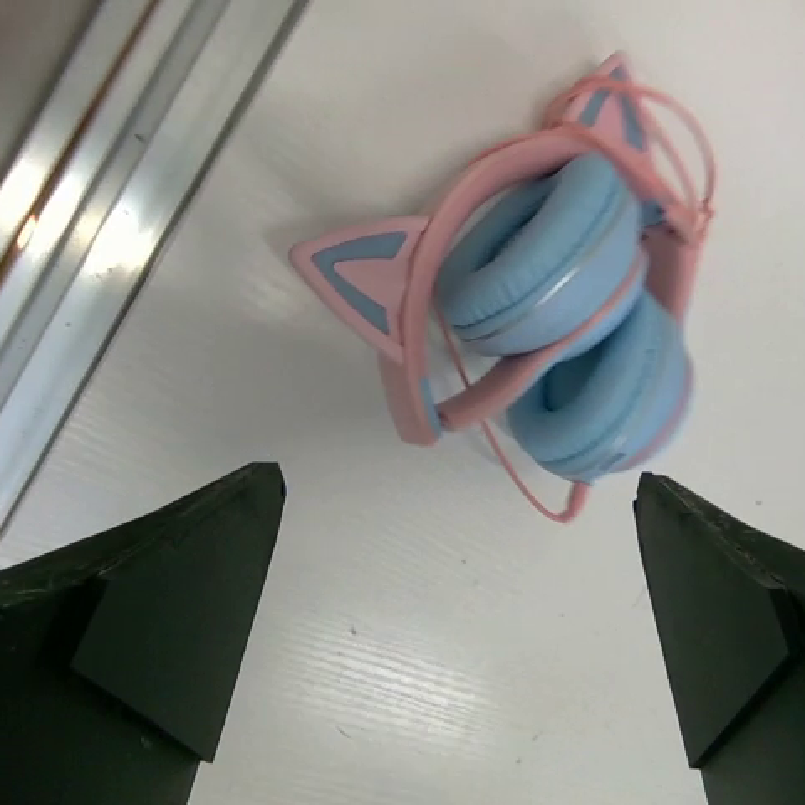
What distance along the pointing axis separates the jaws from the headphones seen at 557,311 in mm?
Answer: Around 95 mm to go.
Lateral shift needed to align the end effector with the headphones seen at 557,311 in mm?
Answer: 32 mm to the right to line up with the headphones seen at 557,311.
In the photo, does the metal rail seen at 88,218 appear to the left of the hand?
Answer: Yes
